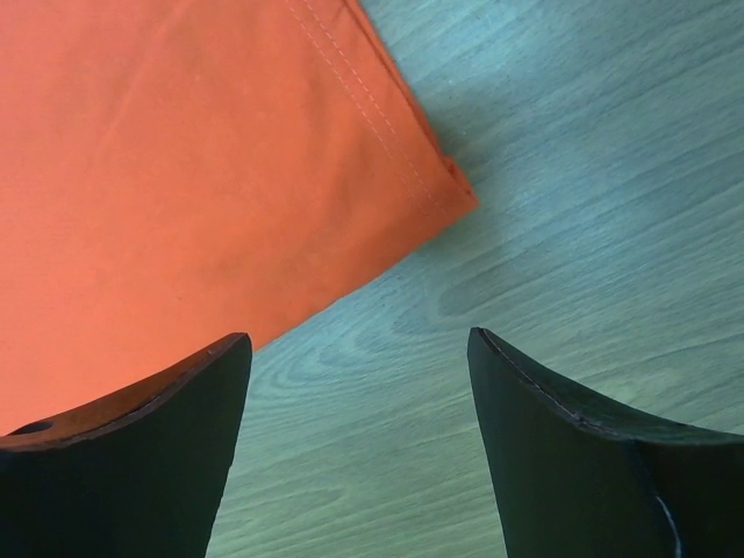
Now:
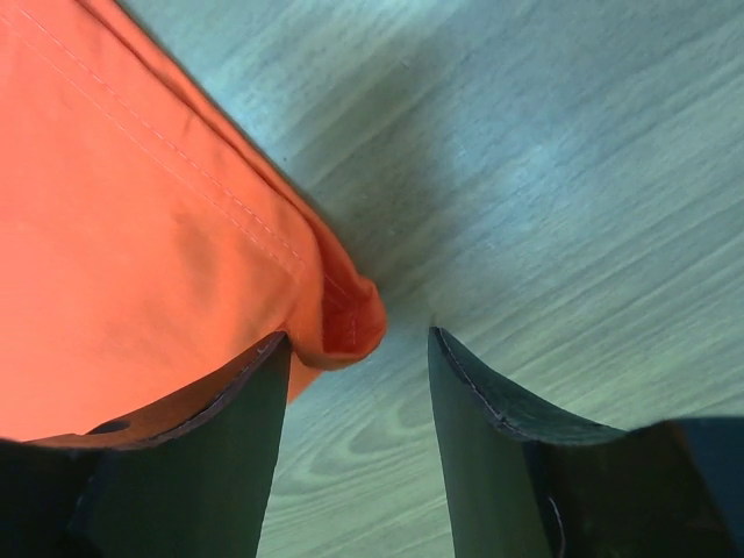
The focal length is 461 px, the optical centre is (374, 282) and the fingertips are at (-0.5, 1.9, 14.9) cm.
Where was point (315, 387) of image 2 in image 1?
[374, 279]
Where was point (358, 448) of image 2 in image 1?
[400, 328]
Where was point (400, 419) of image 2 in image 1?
[440, 305]
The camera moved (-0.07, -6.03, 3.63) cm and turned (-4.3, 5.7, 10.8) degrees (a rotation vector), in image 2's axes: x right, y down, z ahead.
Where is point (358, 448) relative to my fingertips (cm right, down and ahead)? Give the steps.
Match in image 1: (400, 328)
Lens distortion: small
Corrected for the turn = (400, 328) rotated by (4.3, -5.7, -10.8) degrees = (359, 292)
Shift in y = 292 - 448 = -156 px
Pixels from centre = 292 - 282 = 10 px
Depth = (focal length * move down - pixels from centre * move ahead) / shift = (461 * (-6.03) - 10 * 3.63) / (-156) = (-2779.83 - 36.3) / (-156) = -2816.13 / (-156) = 18.1 cm
Right of the camera = (x - centre x) * depth / focal length = (358 - 374) * 18.1 / 461 = -0.6 cm
Down from the camera = (y - centre y) * depth / focal length = (448 - 282) * 18.1 / 461 = 6.5 cm
From the fingertips = (right, down, depth) - fingertips = (-0.6, 6.5, 18.1) - (-0.5, 1.9, 14.9) = (-0.1, 4.6, 3.2) cm
Between the fingers? no
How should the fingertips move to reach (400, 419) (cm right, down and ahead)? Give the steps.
Match in image 1: (440, 305)
Lens distortion: small
Corrected for the turn = (440, 305) rotated by (4.3, -5.7, -10.8) degrees = (394, 262)
Shift in y = 262 - 419 = -157 px
Pixels from centre = 262 - 282 = -20 px
Depth = (focal length * move down - pixels from centre * move ahead) / shift = (461 * (-6.03) - (-20) * 3.63) / (-157) = (-2779.83 - (-72.6)) / (-157) = -2707.23 / (-157) = 17.2 cm
Right of the camera = (x - centre x) * depth / focal length = (400 - 374) * 17.2 / 461 = 1.0 cm
Down from the camera = (y - centre y) * depth / focal length = (419 - 282) * 17.2 / 461 = 5.1 cm
From the fingertips = (right, down, depth) - fingertips = (1.0, 5.1, 17.2) - (-0.5, 1.9, 14.9) = (1.5, 3.2, 2.3) cm
Between the fingers? no
